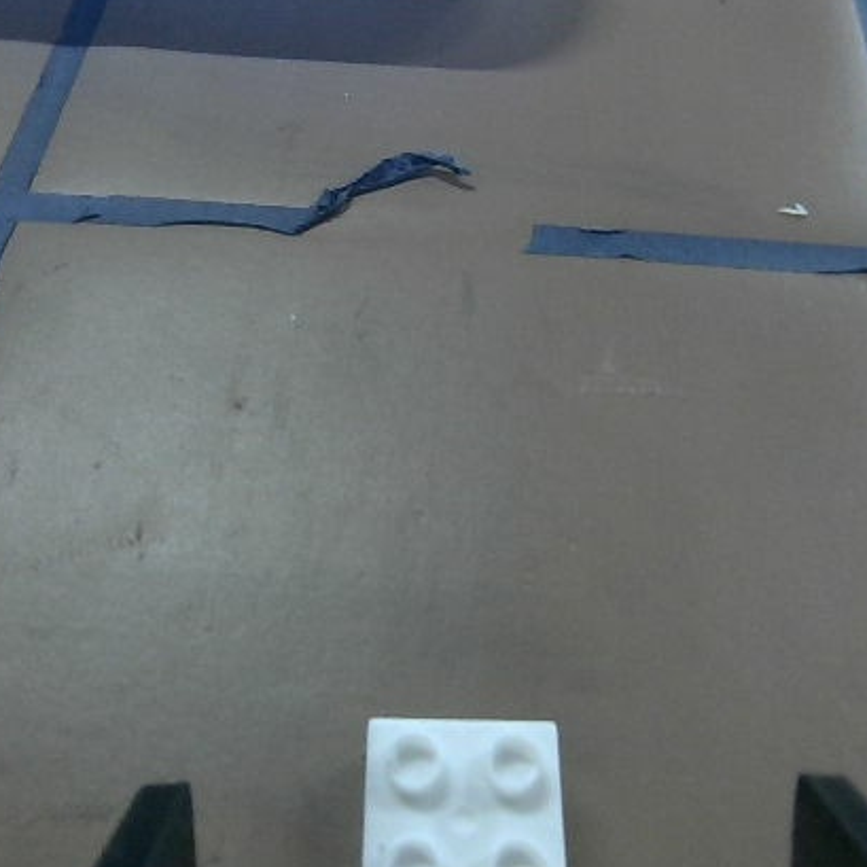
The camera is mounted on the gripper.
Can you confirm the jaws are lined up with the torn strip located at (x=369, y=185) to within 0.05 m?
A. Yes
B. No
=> B
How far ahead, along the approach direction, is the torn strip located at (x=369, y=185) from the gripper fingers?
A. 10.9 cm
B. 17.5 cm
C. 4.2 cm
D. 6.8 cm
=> A
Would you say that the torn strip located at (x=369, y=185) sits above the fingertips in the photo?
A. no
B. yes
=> B
